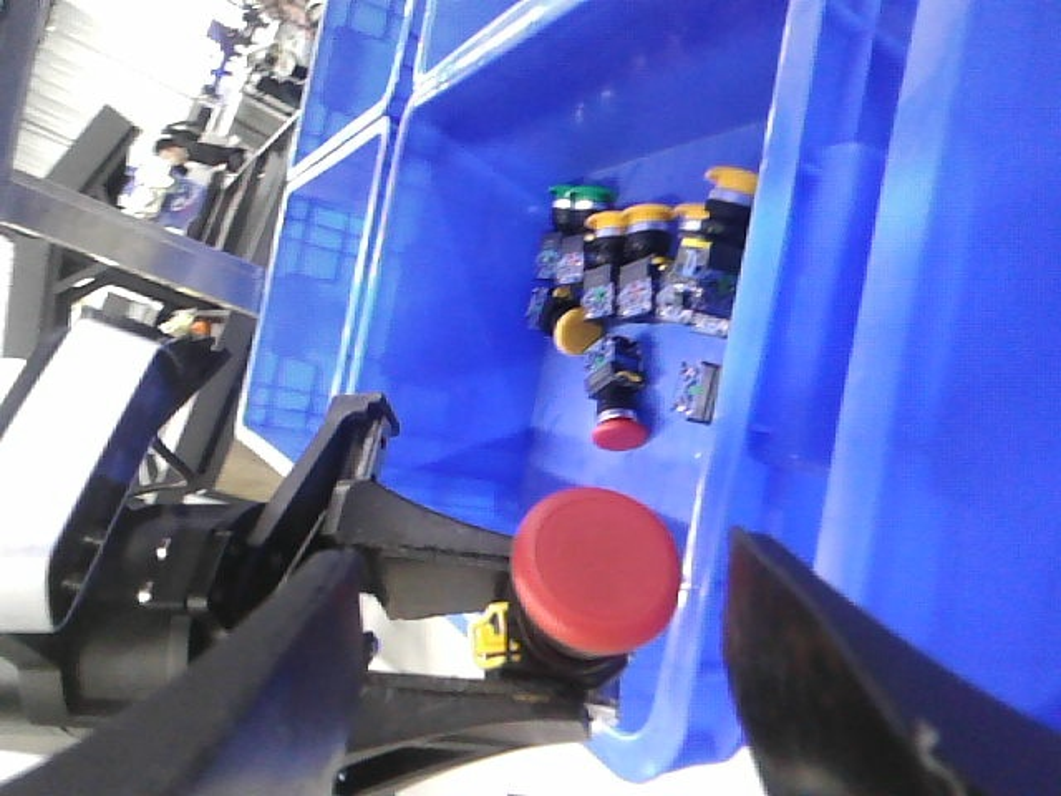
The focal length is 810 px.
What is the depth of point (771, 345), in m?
0.260
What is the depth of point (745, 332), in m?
0.265
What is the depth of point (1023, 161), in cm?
21.9
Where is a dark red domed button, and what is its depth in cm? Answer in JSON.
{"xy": [594, 559], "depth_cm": 17.8}
